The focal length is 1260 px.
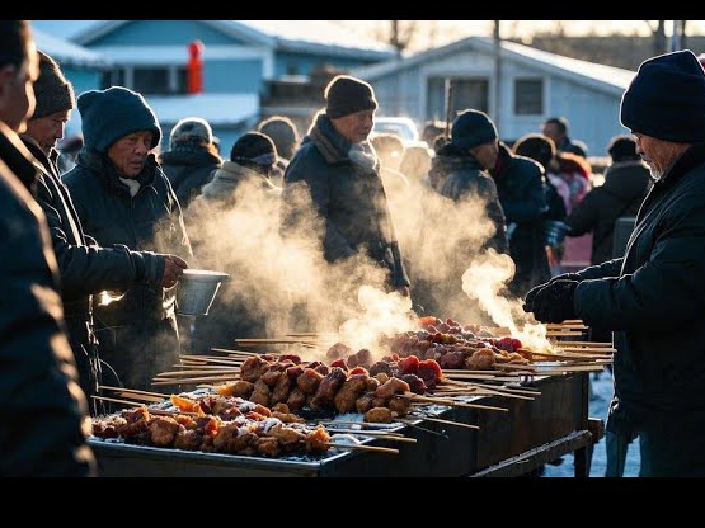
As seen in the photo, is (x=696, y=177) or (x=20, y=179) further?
(x=696, y=177)

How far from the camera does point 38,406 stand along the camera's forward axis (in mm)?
2733

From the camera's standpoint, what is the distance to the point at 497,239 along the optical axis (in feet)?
31.0

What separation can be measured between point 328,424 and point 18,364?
2381 millimetres

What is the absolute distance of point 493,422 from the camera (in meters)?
5.51

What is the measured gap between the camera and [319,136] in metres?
7.72

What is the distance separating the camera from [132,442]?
4679 millimetres

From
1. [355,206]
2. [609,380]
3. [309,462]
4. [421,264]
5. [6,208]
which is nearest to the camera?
[6,208]

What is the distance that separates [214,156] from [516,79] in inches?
1127

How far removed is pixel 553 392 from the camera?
6113mm

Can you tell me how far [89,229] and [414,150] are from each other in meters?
6.01

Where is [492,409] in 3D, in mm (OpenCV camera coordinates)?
(557, 580, 5012)

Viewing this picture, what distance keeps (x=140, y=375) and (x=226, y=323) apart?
2.44m

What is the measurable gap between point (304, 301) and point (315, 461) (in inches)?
147

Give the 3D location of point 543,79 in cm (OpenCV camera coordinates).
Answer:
(559, -542, 3671)

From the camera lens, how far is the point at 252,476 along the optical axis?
4.42 metres

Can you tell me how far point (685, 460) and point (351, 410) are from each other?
1349 millimetres

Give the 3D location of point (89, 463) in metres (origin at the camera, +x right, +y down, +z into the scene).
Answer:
(-0.61, 0.46, 2.92)

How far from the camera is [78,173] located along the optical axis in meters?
6.18

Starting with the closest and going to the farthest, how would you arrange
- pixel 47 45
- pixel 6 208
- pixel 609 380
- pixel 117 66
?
pixel 6 208 → pixel 609 380 → pixel 47 45 → pixel 117 66

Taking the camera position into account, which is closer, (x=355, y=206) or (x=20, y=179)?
(x=20, y=179)

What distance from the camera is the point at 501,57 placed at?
3663cm

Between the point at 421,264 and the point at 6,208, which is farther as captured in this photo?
the point at 421,264
